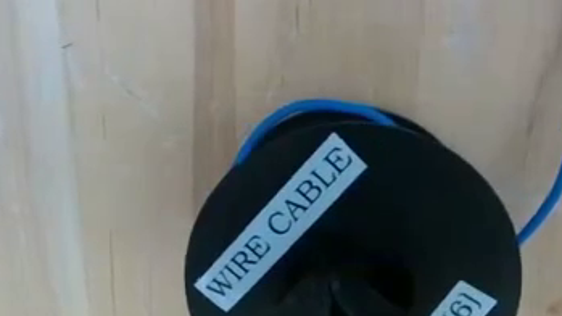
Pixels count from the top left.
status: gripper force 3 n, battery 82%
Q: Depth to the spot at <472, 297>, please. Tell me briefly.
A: Somewhere near 4.2 inches.
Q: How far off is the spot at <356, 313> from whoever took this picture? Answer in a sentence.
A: Its depth is about 3.2 inches.
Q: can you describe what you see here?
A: a black spool with blue cable sits on a light wooden surface. it has a white label reading "wire cable" and another white label partly cut off at the bottom edge. some of the cable runs off to the right side of the view.
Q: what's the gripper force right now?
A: 3 n
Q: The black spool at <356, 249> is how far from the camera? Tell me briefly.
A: Depth: 4.1 inches.
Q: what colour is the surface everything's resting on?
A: light tan wood
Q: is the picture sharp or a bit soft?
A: it's a bit soft, but the large printed letters are still readable.
